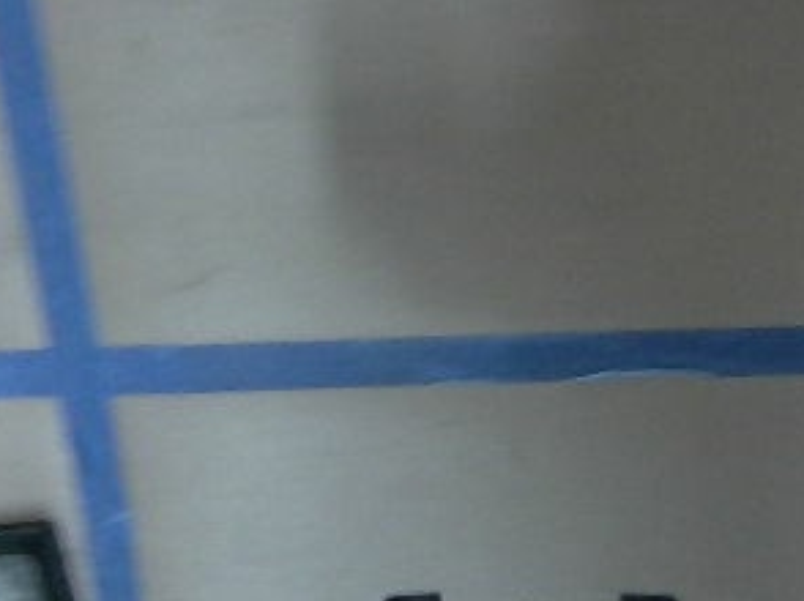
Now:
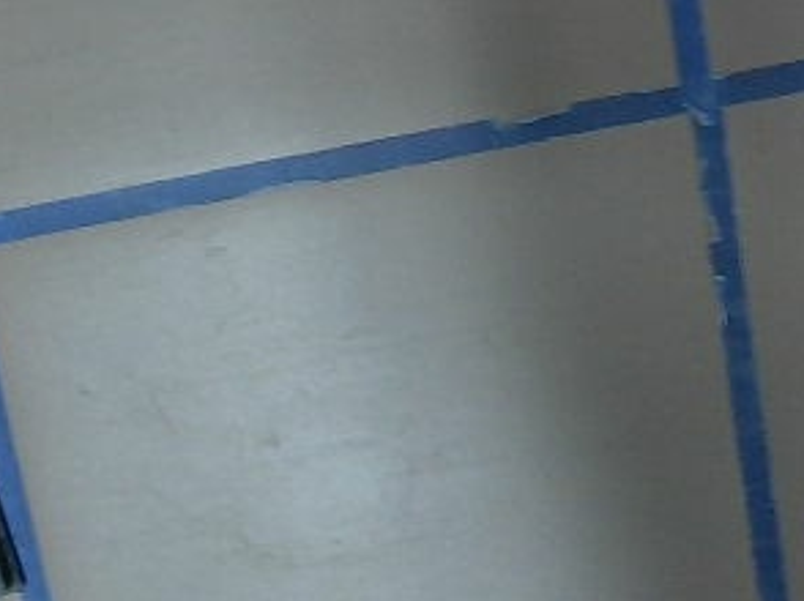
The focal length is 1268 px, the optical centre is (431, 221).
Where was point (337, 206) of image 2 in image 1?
[725, 416]
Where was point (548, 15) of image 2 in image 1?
out of view
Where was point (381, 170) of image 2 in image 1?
out of view
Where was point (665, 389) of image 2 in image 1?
out of view
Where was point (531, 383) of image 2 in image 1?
out of view
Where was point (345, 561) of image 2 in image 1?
out of view
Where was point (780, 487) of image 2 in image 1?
out of view
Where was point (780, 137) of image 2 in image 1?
out of view
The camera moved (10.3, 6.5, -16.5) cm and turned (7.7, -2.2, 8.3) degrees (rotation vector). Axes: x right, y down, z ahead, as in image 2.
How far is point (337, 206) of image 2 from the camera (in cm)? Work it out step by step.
Same point in image 1: (725, 416)
Lens distortion: small
Corrected for the turn = (725, 416) rotated by (-7.7, 2.2, -8.3) degrees = (825, 547)
Parallax in x = 825 − 337 = 488 px
Pixels from centre = 825 − 431 = 394 px
Depth = (focal length × move right − pixels from centre × move ahead) ÷ parallax = (1268 × 10.3 − 394 × (-16.5)) ÷ 488 = (13060.4 − (-6501)) ÷ 488 = 19561.4 ÷ 488 = 40.1 cm
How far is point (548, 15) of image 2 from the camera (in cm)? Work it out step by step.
Same point in image 1: out of view, so can't triangulate
Estimated depth ≈ 39.0 cm
